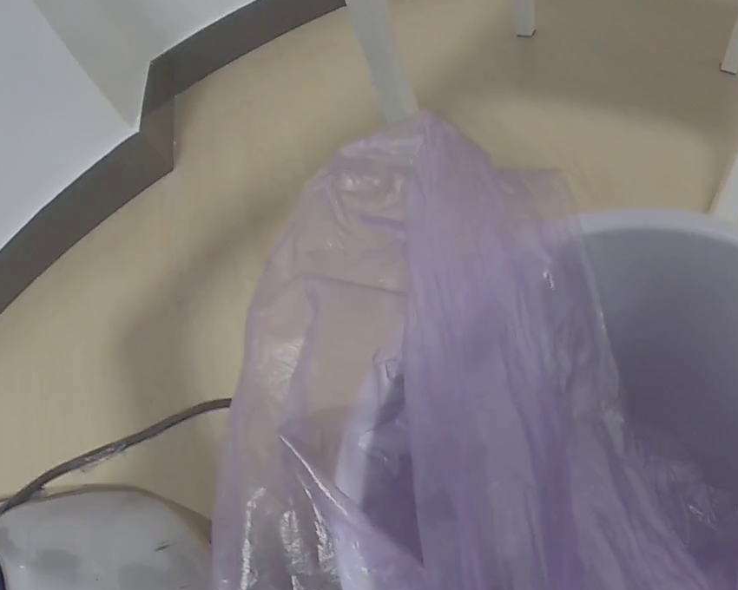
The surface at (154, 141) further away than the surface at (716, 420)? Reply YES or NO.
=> YES
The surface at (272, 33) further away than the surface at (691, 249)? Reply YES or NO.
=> YES
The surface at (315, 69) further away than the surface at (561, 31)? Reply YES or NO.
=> YES
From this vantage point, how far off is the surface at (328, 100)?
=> It's about 73.1 cm away.
